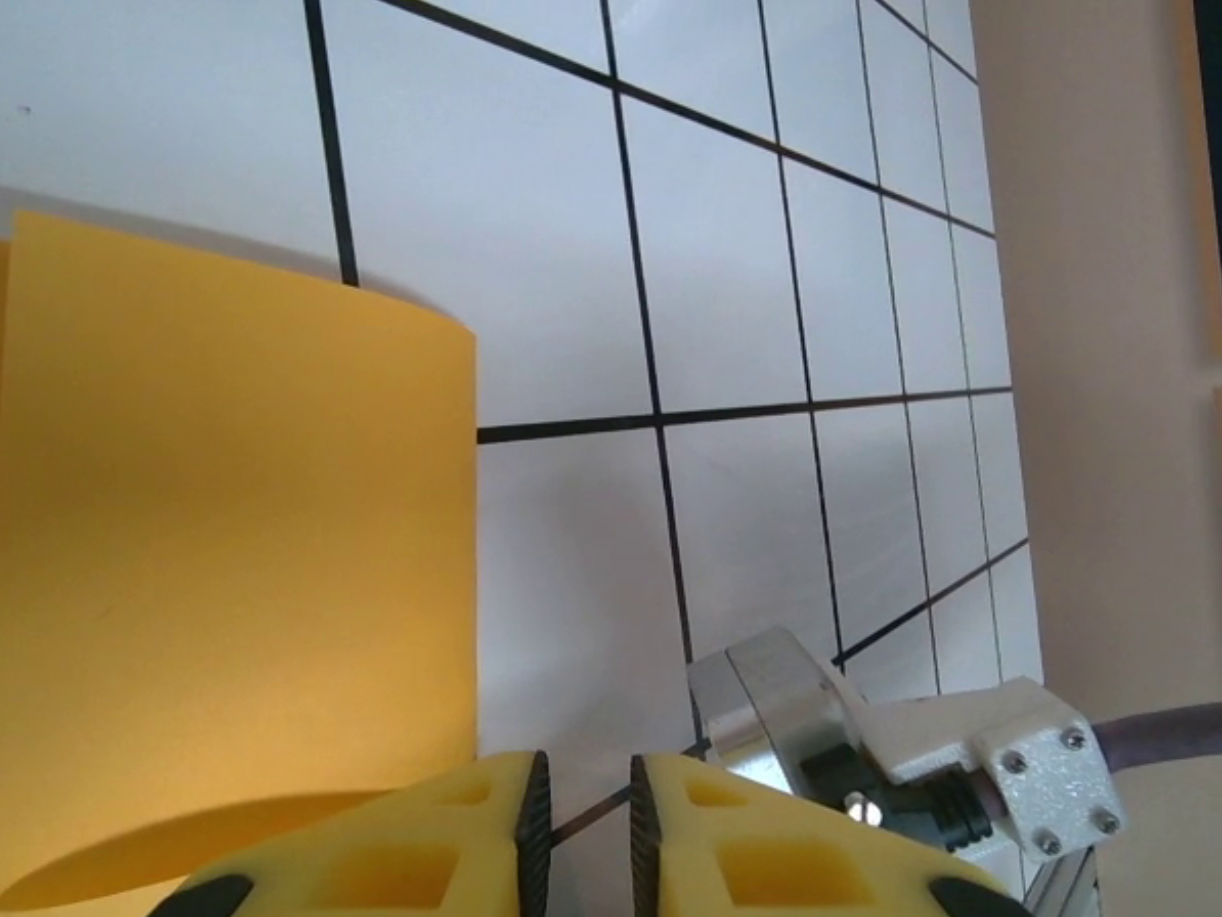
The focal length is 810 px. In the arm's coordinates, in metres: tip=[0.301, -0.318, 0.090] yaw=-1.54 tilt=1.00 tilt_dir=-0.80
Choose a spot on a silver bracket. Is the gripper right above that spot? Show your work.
Silver bracket: pixel (911, 746)
Where the gripper would land: (256, 723)
Offset right in the image ≈ 0.058 m
Offset up in the image ≈ -0.001 m
Image right, in the arm's axes = (cos(yaw), sin(yaw)) = (cos(-1.54), sin(-1.54)) = (0.031, -1.000)
Image up, in the arm's axes = (-sin(yaw), cos(yaw)) = (1.000, 0.031)
Move = offset right · image right + offset up · image up = 0.058 · (0.031, -1.000) + (-0.001) · (1.000, 0.031) = (0.001, -0.058) m
Goal = tip + move = (0.301, -0.318) + (0.001, -0.058) = (0.302, -0.376) m
Length of the move = √(0.001² + (-0.058)²) = 0.058 m
Lined up (within 0.02 m)? 0.058 ≥ 0.02, so no
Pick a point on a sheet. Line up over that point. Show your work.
Sheet: pixel (217, 592)
Where the gripper would land: (256, 723)
Offset right in the image ≈ -0.009 m
Offset up in the image ≈ 0.023 m
Image right, in the arm's axes = (cos(yaw), sin(yaw)) = (cos(-1.54), sin(-1.54)) = (0.031, -1.000)
Image up, in the arm's axes = (-sin(yaw), cos(yaw)) = (1.000, 0.031)
Move = offset right · image right + offset up · image up = -0.009 · (0.031, -1.000) + 0.023 · (1.000, 0.031) = (0.023, 0.010) m
Goal = tip + move = (0.301, -0.318) + (0.023, 0.010) = (0.324, -0.308) m
Length of the move = √(0.023² + 0.010²) = 0.025 m
Already lined up (within 0.02 m)? 0.025 ≥ 0.02, so no
